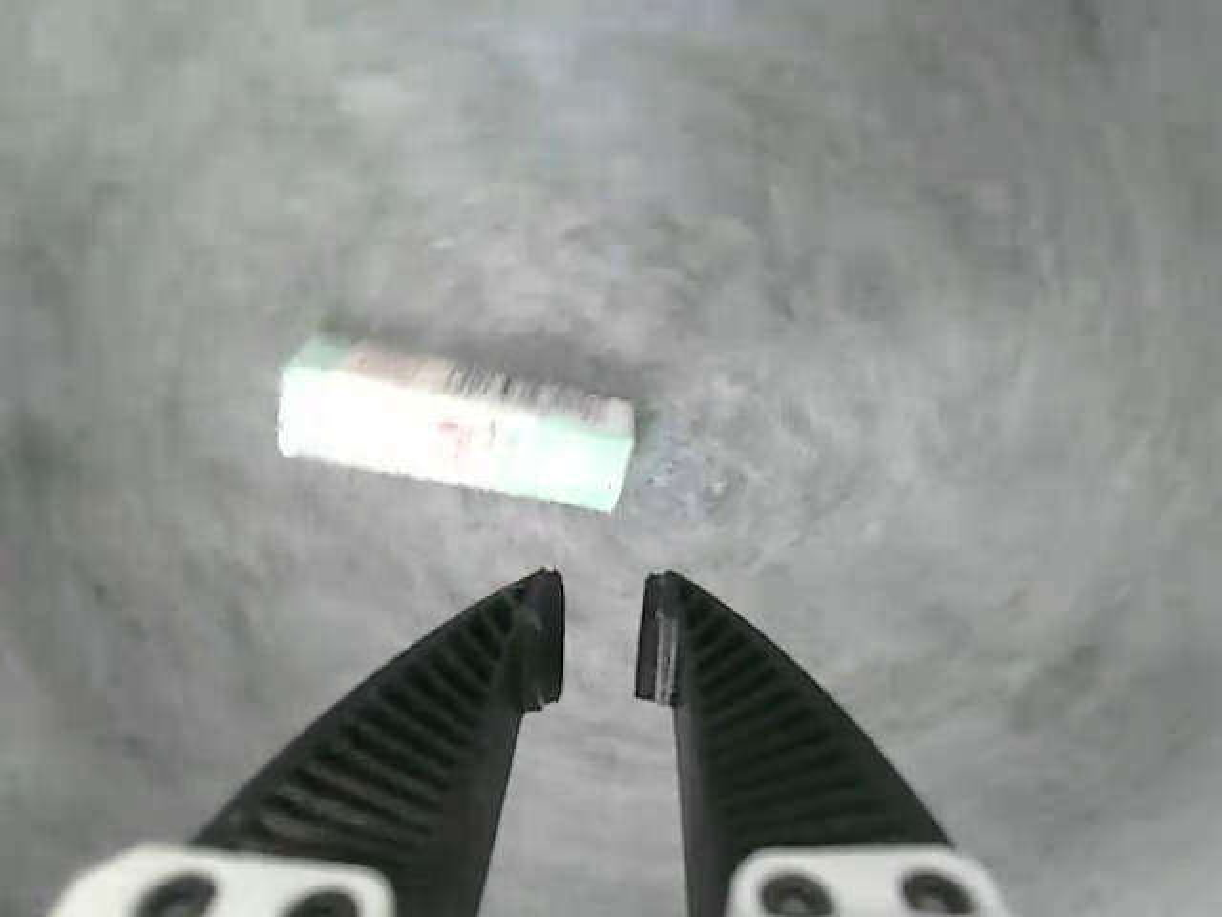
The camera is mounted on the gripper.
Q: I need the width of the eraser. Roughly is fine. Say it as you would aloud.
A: Twenty-one millimetres.
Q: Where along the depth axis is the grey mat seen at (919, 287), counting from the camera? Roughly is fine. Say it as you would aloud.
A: One hundred forty-eight millimetres.
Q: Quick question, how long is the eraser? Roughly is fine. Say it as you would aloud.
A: Fifty-nine millimetres.
